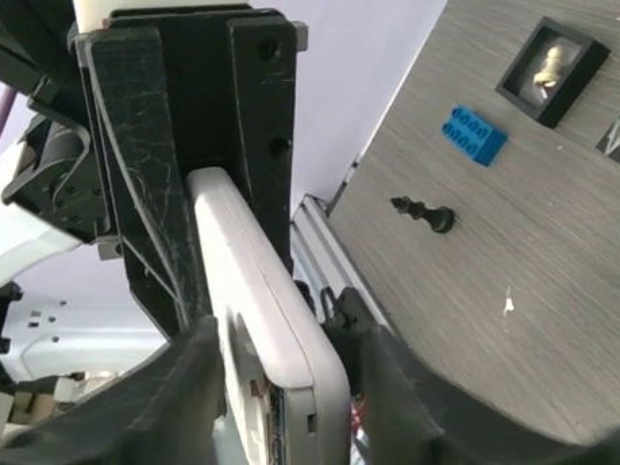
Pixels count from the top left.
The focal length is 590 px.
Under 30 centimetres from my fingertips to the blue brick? no
